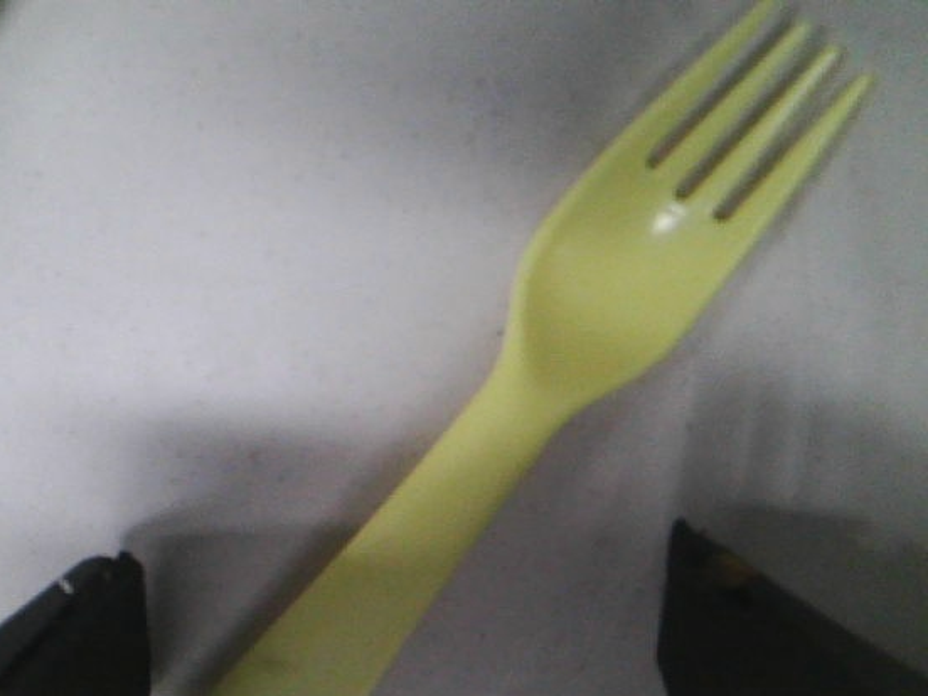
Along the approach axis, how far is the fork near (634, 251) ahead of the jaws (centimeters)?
1.4cm

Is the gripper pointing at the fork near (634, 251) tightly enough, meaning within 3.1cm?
No

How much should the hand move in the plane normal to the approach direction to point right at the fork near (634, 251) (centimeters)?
Right: 3.1cm, then up: 4.8cm

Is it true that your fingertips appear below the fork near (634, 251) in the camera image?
Yes

